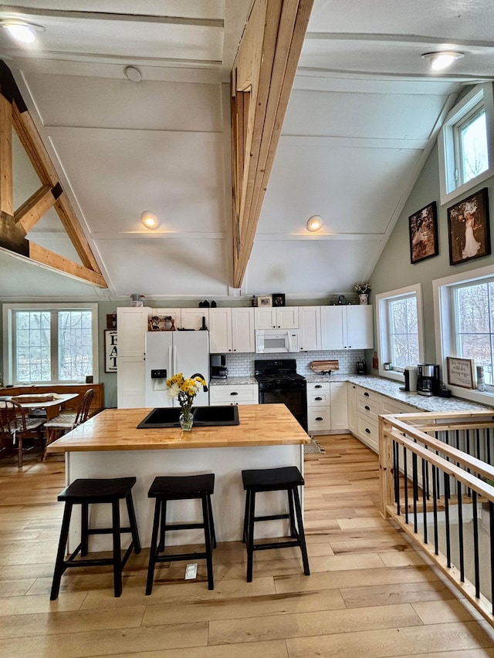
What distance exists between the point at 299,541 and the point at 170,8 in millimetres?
3432

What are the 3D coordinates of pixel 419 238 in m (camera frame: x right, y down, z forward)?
(2.04, -1.07, 3.44)

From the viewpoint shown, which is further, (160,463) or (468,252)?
(468,252)

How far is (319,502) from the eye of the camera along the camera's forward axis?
267 centimetres

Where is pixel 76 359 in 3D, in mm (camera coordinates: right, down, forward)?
(-2997, 528, 5086)

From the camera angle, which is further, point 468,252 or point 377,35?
point 468,252

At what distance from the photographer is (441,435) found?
2.64 metres

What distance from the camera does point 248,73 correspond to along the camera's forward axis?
1.80 metres

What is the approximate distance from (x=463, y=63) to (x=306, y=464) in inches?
151

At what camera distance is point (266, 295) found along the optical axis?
4996mm

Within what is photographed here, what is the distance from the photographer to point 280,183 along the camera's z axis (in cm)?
354

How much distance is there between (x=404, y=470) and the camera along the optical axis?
7.08 ft

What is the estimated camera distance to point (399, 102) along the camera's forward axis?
2889 millimetres

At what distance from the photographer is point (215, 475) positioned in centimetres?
219

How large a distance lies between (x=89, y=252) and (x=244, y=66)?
329cm

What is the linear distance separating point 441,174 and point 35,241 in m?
5.25

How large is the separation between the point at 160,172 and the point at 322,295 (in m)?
3.15

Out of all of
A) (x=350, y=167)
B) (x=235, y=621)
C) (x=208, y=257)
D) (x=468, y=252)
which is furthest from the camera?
(x=208, y=257)

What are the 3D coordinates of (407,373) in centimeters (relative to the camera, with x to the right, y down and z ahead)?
(187, 52, 339)

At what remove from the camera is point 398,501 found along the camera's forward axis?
2338mm

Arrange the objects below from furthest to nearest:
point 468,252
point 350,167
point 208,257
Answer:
point 208,257 > point 350,167 > point 468,252

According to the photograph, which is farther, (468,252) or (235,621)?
(468,252)

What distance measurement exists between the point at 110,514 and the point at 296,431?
1491 millimetres
